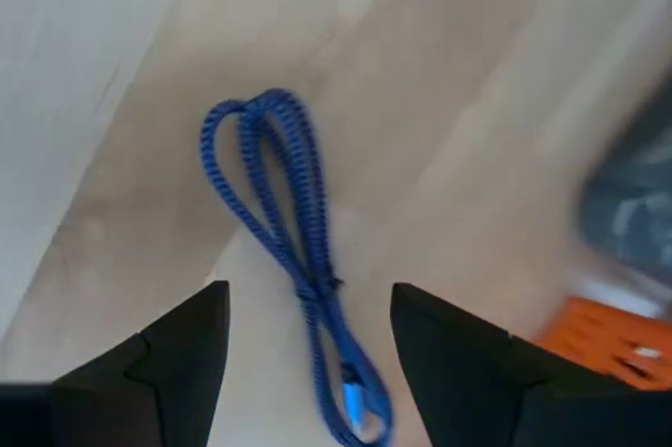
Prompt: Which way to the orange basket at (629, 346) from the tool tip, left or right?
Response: Hmm, right.

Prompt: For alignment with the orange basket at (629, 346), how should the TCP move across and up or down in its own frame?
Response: Shift 121 mm to the right and 39 mm down.

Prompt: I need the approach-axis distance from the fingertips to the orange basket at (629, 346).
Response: 32 mm or so.

